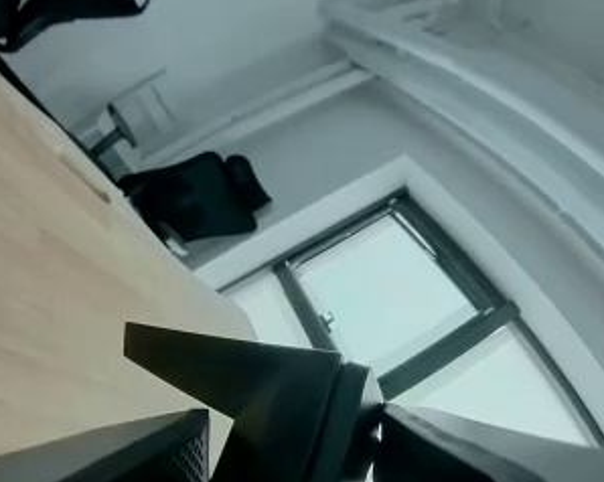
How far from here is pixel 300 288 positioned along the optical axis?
1.724m

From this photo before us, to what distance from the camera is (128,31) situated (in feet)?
4.802

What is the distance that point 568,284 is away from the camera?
43.51 inches

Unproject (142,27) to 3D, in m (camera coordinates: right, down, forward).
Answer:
(-0.918, -1.280, 1.491)

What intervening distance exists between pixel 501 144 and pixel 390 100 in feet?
3.204

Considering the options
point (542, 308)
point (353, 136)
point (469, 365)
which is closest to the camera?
point (542, 308)

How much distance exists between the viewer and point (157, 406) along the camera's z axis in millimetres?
294

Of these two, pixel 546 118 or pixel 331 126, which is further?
pixel 331 126

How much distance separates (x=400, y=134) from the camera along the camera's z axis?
179.8 centimetres

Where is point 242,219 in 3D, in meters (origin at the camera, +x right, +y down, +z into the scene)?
(-0.307, -0.112, 1.560)

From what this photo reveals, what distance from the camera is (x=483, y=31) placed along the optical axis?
6.627 ft

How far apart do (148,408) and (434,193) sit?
166.4 cm

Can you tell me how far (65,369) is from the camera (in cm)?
20.4

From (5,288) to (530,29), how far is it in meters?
2.999

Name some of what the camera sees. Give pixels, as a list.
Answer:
- dark telephone [276, 440]

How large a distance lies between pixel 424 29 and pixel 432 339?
2190mm

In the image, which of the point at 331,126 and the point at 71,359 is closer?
the point at 71,359

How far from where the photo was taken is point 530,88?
103.4 cm
